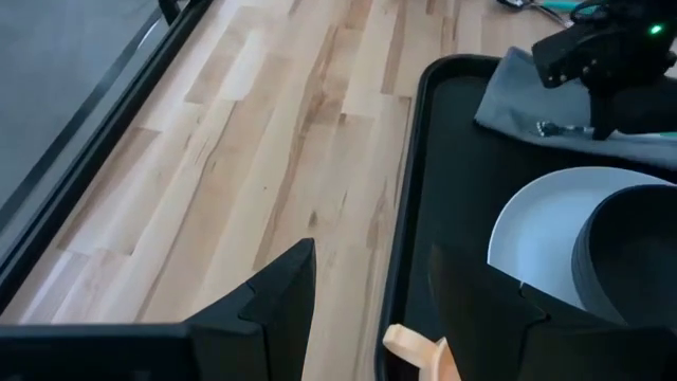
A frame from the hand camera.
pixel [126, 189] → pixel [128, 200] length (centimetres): 1.6
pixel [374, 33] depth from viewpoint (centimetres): 53.1
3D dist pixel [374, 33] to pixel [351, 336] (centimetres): 44.1
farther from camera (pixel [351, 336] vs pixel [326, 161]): pixel [326, 161]
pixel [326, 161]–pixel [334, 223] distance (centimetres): 8.3
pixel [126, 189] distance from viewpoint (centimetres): 40.3
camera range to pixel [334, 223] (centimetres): 37.2
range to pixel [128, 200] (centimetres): 39.6
